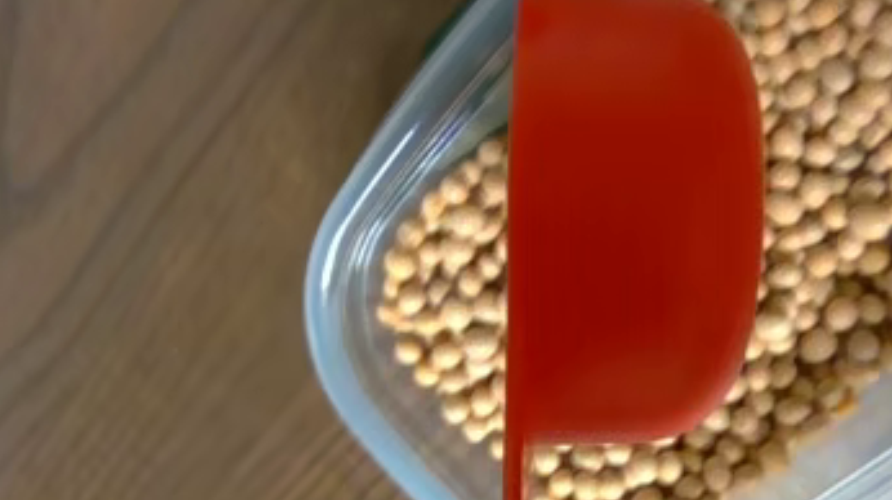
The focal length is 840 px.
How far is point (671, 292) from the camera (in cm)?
9.3
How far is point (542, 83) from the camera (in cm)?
9.3
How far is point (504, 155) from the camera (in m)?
0.170
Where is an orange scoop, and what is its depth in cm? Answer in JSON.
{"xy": [638, 173], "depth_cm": 9.2}
